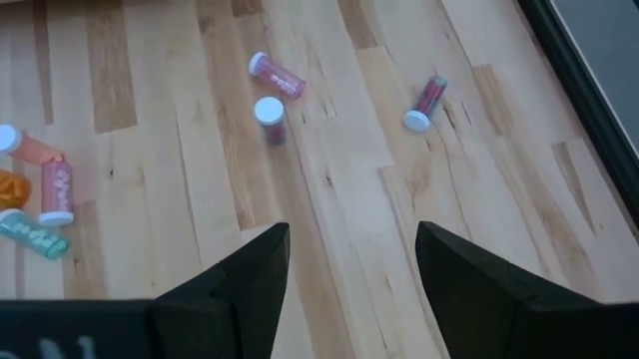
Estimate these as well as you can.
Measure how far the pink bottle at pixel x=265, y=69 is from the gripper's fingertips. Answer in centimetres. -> approx. 30.2 centimetres
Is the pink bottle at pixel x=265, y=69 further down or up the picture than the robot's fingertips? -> up
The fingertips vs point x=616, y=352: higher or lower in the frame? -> higher
